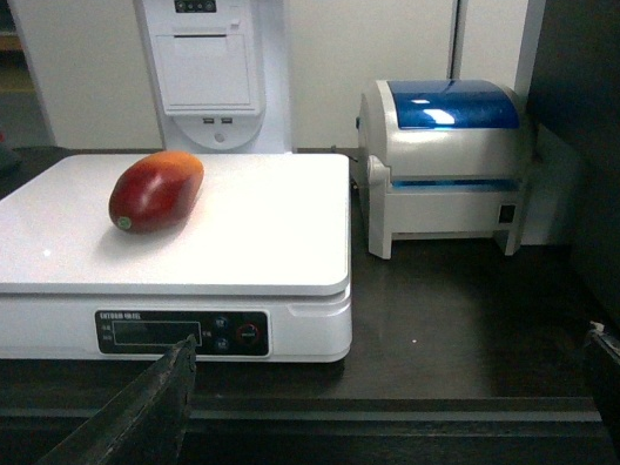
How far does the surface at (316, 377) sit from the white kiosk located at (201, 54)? 407 mm
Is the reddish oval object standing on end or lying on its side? It is lying on its side.
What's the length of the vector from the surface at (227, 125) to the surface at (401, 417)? 438 mm
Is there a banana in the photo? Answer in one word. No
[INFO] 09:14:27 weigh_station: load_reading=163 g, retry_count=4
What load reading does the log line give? The log line gives a load reading of 163 g.
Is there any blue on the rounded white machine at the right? Yes, on its top.
